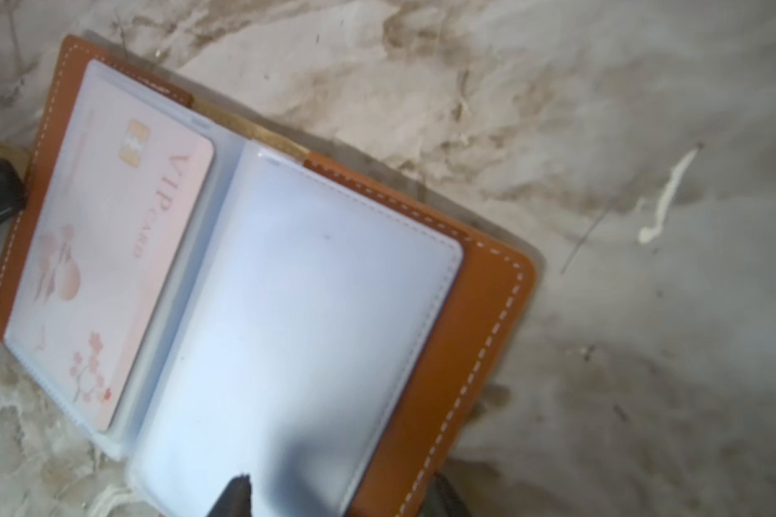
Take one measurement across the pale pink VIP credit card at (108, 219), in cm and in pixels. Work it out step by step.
Physical size ≈ 8.6 cm
Endpoints: (47, 382), (152, 107)
Size in the image = √((152 - 47)² + (382 - 107)²) = 294 px
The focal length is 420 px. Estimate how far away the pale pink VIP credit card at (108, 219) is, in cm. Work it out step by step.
Depth = focal length × physical size / size in the image = 420 × 8.6 / 294 = 12.3 cm
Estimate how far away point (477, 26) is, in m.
0.094
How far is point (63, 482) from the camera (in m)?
0.144
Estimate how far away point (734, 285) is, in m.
0.077
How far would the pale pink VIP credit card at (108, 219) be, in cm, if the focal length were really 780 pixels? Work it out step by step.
Depth = focal length × physical size / size in the image = 780 × 8.6 / 294 = 22.8 cm
